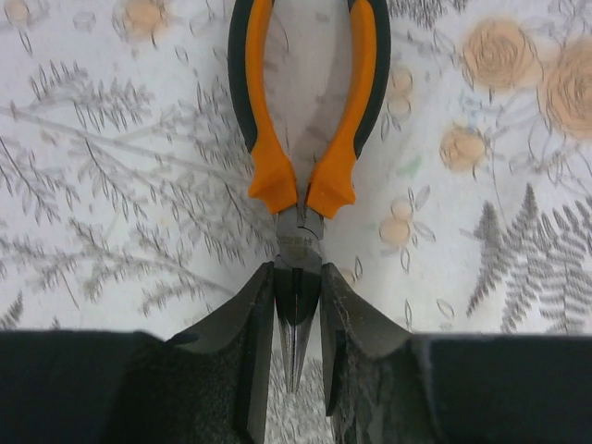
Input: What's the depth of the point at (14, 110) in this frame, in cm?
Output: 14 cm.
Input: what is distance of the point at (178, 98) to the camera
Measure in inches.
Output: 6 in.
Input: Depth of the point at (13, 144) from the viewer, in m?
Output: 0.14 m.
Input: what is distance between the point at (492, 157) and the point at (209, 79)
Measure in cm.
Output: 12 cm.
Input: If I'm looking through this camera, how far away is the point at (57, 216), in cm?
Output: 15 cm.
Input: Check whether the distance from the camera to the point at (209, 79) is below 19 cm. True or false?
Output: True.
